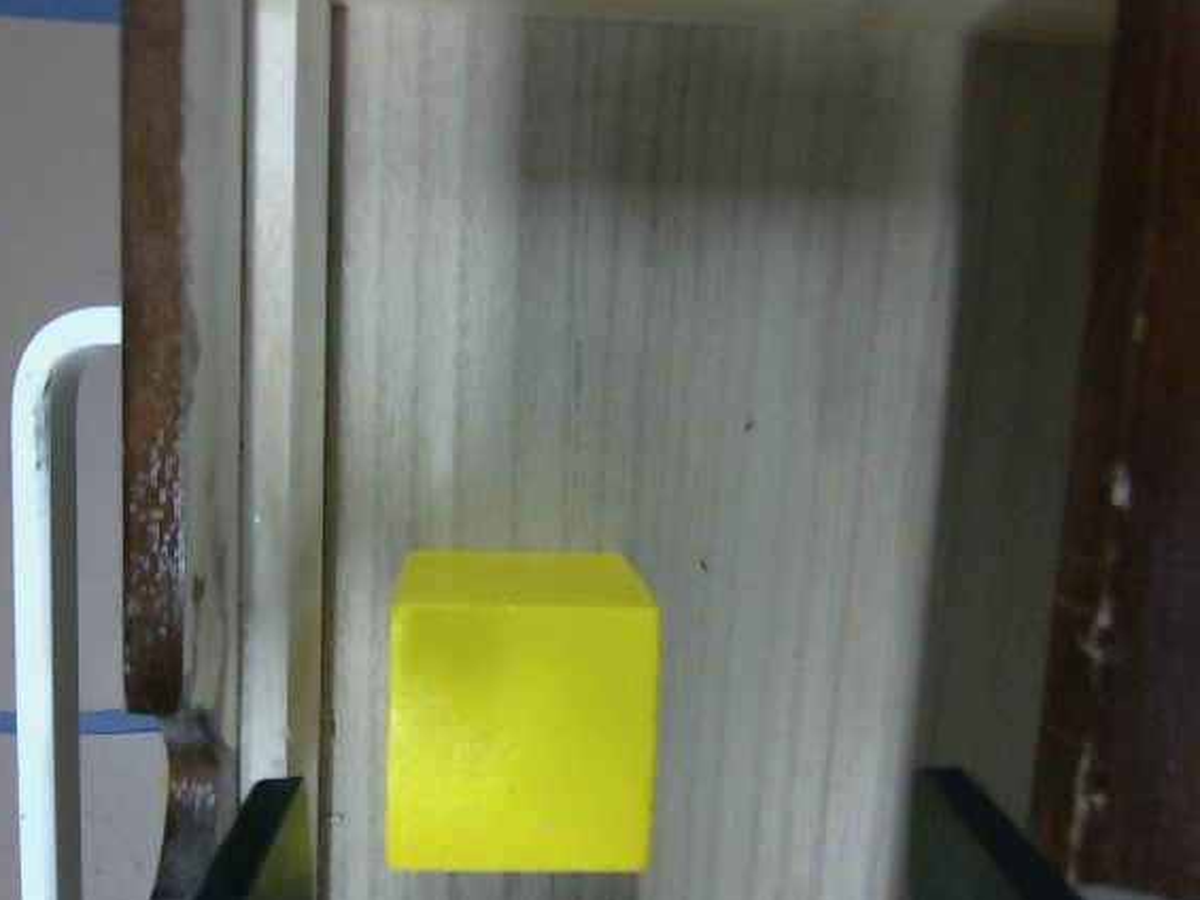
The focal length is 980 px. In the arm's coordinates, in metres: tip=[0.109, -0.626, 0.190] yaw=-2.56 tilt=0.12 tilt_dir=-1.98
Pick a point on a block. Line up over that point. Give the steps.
Block: pixel (523, 654)
Where the gripper would land: (590, 765)
Error right in the image ≈ -0.012 m
Error up in the image ≈ 0.021 m
Image right, in the arm's axes = (cos(yaw), sin(yaw)) = (cos(-2.56), sin(-2.56)) = (-0.836, -0.549)
Image up, in the arm's axes = (-sin(yaw), cos(yaw)) = (0.549, -0.836)
Move = error right × image right + error up × image up = -0.012 × (-0.836, -0.549) + 0.021 × (0.549, -0.836) = (0.022, -0.011) m
New position = tip + move = (0.109, -0.626) + (0.022, -0.011) = (0.131, -0.637) m
Length of the move = √(0.022² + (-0.011)²) = 0.025 m
Lined up to begin with (within 0.02 m)? 0.025 ≥ 0.02, so no
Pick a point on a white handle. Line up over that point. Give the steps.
White handle: pixel (56, 357)
Where the gripper would land: (590, 765)
Error right in the image ≈ -0.094 m
Error up in the image ≈ 0.074 m
Image right, in the arm's axes = (cos(yaw), sin(yaw)) = (cos(-2.56), sin(-2.56)) = (-0.836, -0.549)
Image up, in the arm's axes = (-sin(yaw), cos(yaw)) = (0.549, -0.836)
Move = error right × image right + error up × image up = -0.094 × (-0.836, -0.549) + 0.074 × (0.549, -0.836) = (0.119, -0.010) m
New position = tip + move = (0.109, -0.626) + (0.119, -0.010) = (0.228, -0.636) m
Length of the move = √(0.119² + (-0.010)²) = 0.119 m
Lined up to begin with (within 0.02 m)? 0.119 ≥ 0.02, so no
